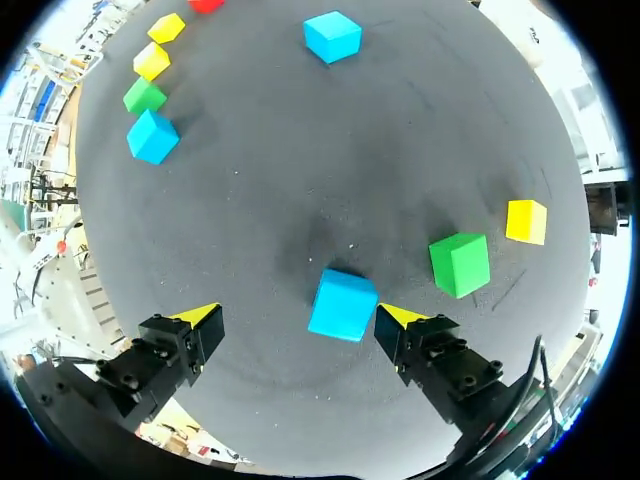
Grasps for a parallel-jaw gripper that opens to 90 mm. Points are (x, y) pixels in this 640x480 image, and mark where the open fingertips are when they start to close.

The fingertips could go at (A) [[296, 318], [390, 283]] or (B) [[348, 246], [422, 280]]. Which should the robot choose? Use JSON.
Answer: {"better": "A", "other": "slips"}

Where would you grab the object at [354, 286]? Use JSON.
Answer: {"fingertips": [[299, 285], [380, 307]]}

